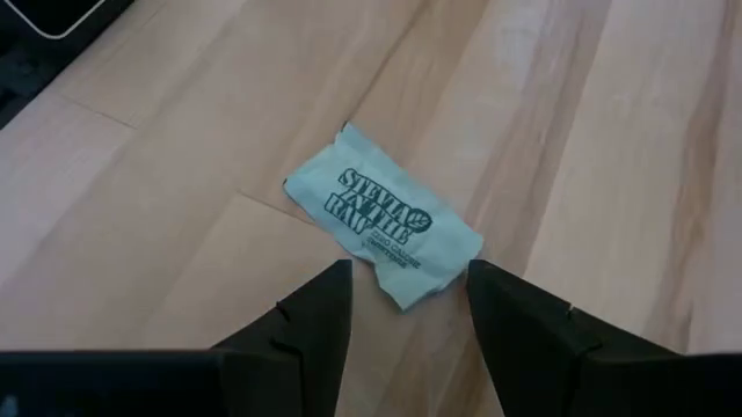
Input: How wide should I open the fingers to get around the green-and-white Stevia packet at pixel (x=383, y=232)? (Unit: mm) Just the number.
Output: 32
Input: Please tell me how long the green-and-white Stevia packet at pixel (x=383, y=232) is. (Unit: mm) Just the number.
Output: 59
